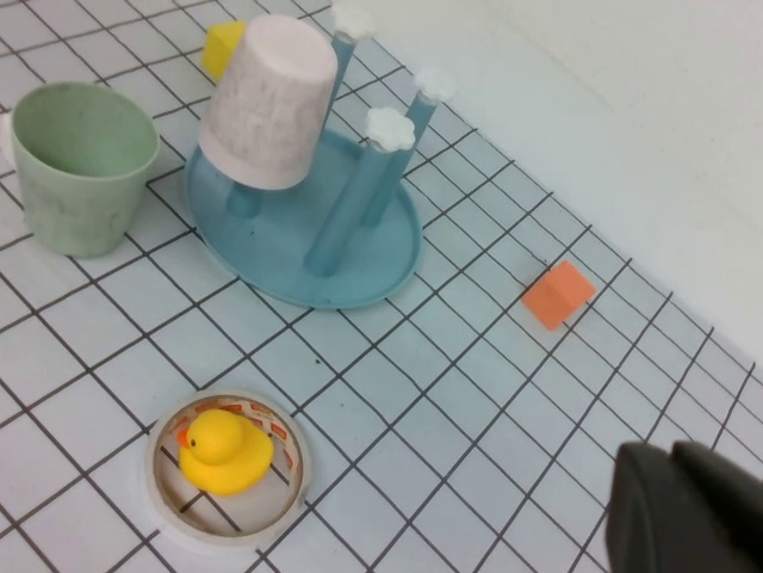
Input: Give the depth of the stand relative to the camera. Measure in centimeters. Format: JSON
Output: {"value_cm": 53.4}
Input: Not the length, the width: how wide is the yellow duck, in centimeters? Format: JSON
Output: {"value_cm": 4.5}
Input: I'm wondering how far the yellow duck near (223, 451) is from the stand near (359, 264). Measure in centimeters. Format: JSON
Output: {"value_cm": 20.2}
